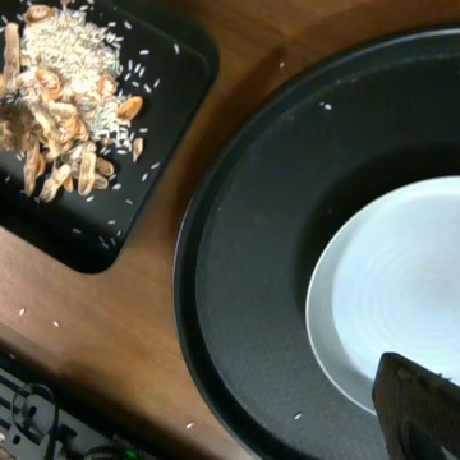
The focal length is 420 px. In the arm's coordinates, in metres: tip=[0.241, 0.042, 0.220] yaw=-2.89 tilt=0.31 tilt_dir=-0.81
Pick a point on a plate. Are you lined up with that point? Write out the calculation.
Plate: at (447, 283)
Going straight down, the gripper lands at: (222, 221)
Gap right in the picture ≈ 0.162 m
Gap up in the picture ≈ -0.039 m
Picture right, in the arm's axes = (cos(yaw), sin(yaw)) = (cos(-2.89), sin(-2.89)) = (-0.969, -0.249)
Picture up, in the arm's axes = (-sin(yaw), cos(yaw)) = (0.249, -0.969)
Move = gap right · picture right + gap up · picture up = 0.162 · (-0.969, -0.249) + (-0.039) · (0.249, -0.969) = (-0.167, -0.003) m
Goal = tip + move = (0.241, 0.042) + (-0.167, -0.003) = (0.074, 0.039) m
Distance to move = √((-0.167)² + (-0.003)²) = 0.167 m
Lined up (within 0.02 m)? 0.167 ≥ 0.02, so no
